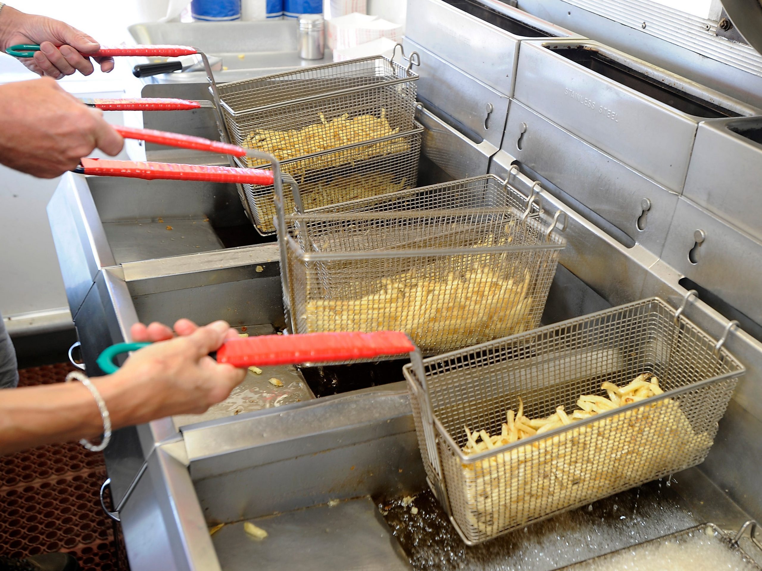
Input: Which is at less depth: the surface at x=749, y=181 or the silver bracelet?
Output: the silver bracelet
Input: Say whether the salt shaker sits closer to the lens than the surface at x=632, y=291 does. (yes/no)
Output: no
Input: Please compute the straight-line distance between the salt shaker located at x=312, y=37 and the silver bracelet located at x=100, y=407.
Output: 130.2 cm
